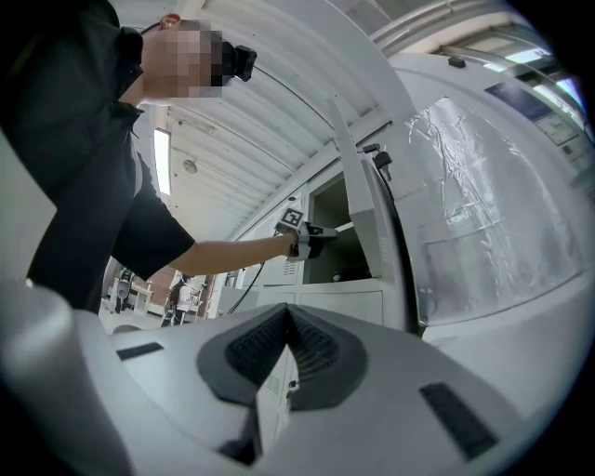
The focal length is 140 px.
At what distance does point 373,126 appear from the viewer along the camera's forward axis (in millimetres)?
1028

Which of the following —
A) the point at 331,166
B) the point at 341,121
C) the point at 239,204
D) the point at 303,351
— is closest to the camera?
the point at 303,351

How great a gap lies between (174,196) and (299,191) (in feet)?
8.596

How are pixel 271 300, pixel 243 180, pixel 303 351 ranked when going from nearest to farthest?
pixel 303 351 → pixel 271 300 → pixel 243 180

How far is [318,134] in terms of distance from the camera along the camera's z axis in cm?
131.6

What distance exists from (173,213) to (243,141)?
2860 millimetres

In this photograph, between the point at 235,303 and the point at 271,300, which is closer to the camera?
the point at 271,300

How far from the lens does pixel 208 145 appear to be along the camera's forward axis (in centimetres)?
143.3

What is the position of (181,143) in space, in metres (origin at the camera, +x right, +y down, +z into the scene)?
(-1.502, -1.232, 1.349)

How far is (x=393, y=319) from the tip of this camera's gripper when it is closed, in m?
0.259

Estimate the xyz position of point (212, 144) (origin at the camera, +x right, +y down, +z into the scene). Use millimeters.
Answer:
(-1038, -1155, 1425)

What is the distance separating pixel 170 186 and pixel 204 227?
1923mm

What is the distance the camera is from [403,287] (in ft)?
0.925

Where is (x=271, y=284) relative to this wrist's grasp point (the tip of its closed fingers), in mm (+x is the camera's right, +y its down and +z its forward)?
(-100, 166, 508)

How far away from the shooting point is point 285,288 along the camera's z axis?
1.734 ft

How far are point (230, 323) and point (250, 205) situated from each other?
2.661m

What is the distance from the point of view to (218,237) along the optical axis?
3.863 m

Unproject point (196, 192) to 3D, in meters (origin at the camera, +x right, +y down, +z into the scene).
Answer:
(-1.823, -0.809, 2.225)

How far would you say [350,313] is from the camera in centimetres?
30.1

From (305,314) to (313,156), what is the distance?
71.12 inches

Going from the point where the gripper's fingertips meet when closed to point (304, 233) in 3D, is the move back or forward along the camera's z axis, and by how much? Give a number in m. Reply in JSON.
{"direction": "forward", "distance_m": 0.278}

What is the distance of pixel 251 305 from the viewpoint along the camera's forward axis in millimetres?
667

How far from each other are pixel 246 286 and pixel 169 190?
204.3cm

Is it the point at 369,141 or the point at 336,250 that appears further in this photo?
the point at 369,141

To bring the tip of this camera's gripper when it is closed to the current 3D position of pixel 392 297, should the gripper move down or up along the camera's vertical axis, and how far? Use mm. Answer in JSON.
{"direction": "down", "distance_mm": 73}

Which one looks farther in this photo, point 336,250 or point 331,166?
point 331,166

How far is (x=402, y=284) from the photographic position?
0.284 meters
